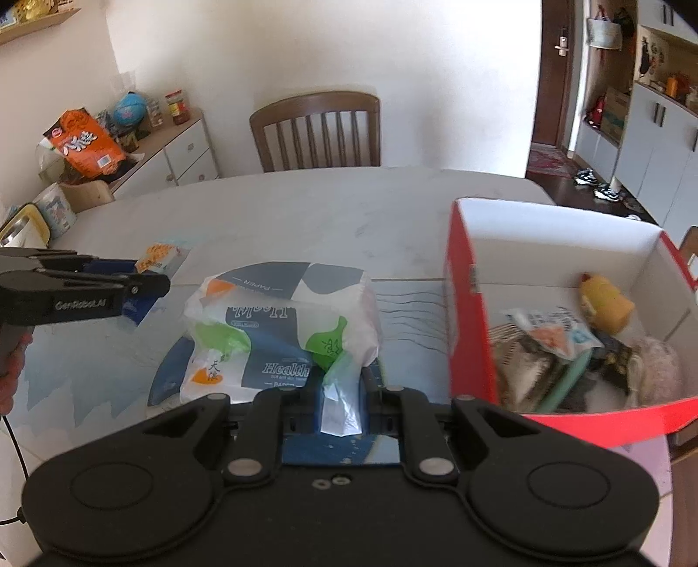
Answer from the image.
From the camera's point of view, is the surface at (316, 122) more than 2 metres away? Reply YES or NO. NO
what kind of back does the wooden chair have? it has a curved top rail with vertical slats below it.
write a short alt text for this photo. a black gripper at a dining table with a plastic bag and an open box of assorted items.
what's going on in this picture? a black gripper is holding a printed plastic bag over a pale table, with another gripper holding a small packet on the left and an open red and white box of mixed items on the right.
